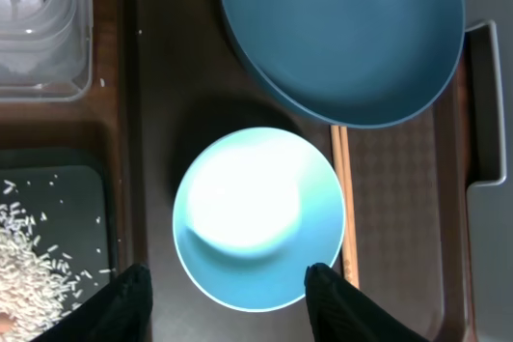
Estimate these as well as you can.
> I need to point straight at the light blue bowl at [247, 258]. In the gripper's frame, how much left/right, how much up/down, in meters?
It's 0.016 meters to the right and 0.098 meters down in the gripper's frame.
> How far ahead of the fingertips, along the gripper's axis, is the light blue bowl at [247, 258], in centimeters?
About 11.8 centimeters, forward only.
